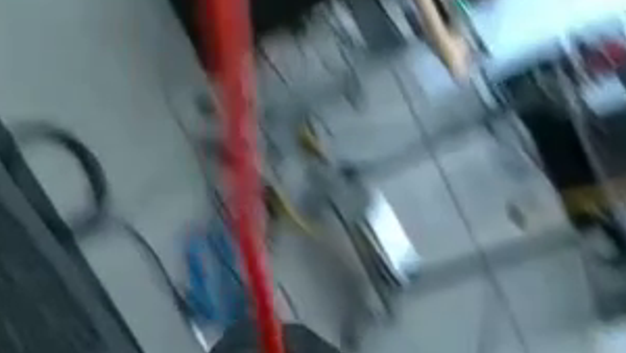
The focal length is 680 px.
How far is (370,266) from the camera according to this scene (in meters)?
2.60

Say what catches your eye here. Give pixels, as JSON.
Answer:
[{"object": "red cord", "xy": [228, 101]}]

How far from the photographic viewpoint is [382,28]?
2.29 meters

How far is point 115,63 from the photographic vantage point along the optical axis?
186.4 centimetres

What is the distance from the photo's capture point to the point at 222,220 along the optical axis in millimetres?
2038

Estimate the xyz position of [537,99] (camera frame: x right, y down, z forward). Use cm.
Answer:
(73.7, -25.1, 243.1)

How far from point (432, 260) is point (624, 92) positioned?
3.669ft

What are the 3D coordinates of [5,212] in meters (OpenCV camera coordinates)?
(-0.293, 0.033, 0.607)

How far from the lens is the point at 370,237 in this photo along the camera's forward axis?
2.57 m

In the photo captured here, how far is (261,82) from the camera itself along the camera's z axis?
2526mm

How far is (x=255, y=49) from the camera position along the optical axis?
2310 millimetres

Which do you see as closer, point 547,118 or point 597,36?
point 547,118

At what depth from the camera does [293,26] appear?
2.21 meters

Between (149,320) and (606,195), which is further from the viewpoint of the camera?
(606,195)

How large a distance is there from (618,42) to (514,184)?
42.58 inches

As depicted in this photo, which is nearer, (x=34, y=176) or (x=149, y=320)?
(x=34, y=176)

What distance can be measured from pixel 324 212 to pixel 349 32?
2.162 feet

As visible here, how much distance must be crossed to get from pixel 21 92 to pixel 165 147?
0.51 m
